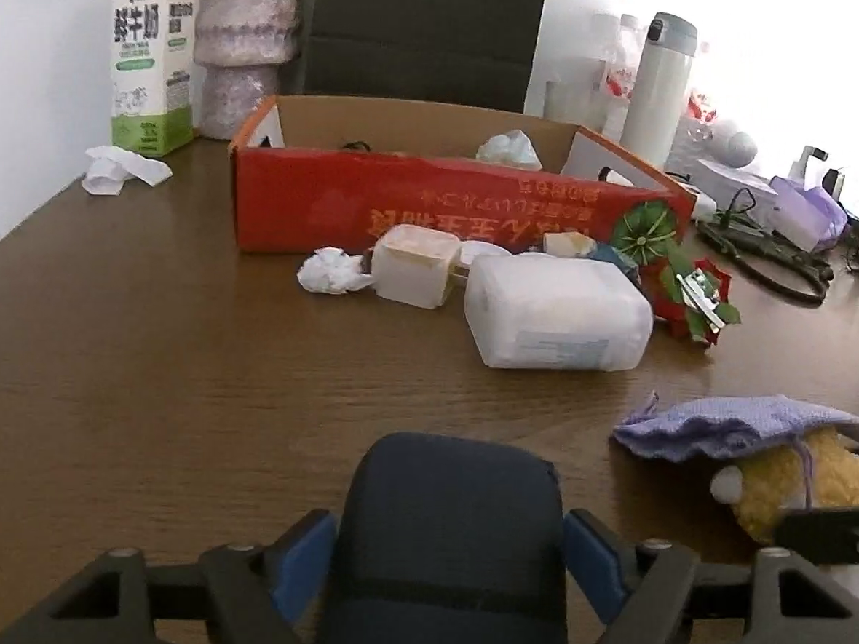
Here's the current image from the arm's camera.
Operator: Would a robot that picked up the black paper bag at column 429, row 1 and carried it to the crumpled tissue at column 331, row 271 need to move it farther from the camera or closer to the camera?
Robot: closer
Operator: Judging by depth from the camera, is the crumpled tissue at column 331, row 271 closer or farther than the vase at column 247, row 38?
Robot: closer
Operator: camera fixed. does the vase at column 247, row 38 move left or right to get centred horizontally?
Robot: right
Operator: With the camera as the reference point, is the vase at column 247, row 38 closer or farther than the dark navy pouch at column 451, row 518?
Robot: farther
Operator: Toward which side of the frame must the vase at column 247, row 38 be moved to get to the dark navy pouch at column 451, row 518? Say left or right.
Robot: right
Operator: Left or right: which way does the purple bag at column 735, row 434 travel to reach the crumpled tissue at column 331, row 271 in this shot?
Robot: left
Operator: In the wrist camera's frame, what's the left/right, up/down and forward/back translation from the white packet at column 557, row 325 to the dark navy pouch at column 451, row 518? In m, please. Roughly is fine.
Robot: left: 0.05m / down: 0.06m / back: 0.11m
